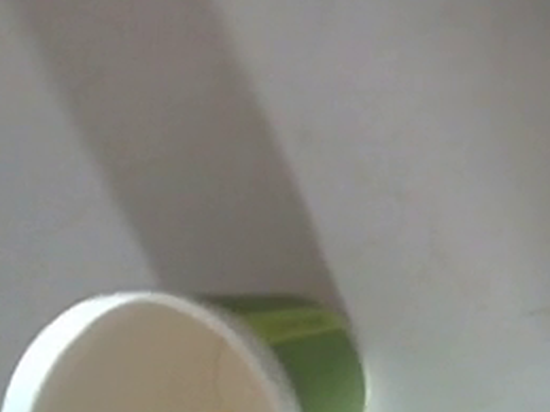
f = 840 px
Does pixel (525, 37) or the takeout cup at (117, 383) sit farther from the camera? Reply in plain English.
pixel (525, 37)

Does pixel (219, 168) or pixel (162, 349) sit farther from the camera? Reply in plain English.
pixel (219, 168)

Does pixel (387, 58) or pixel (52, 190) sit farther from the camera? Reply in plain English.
pixel (52, 190)

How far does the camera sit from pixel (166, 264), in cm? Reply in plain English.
34.6 centimetres, roughly.

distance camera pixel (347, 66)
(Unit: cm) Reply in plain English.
Its depth is about 31.5 centimetres.

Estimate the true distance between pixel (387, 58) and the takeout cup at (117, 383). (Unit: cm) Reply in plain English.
~15.0 centimetres

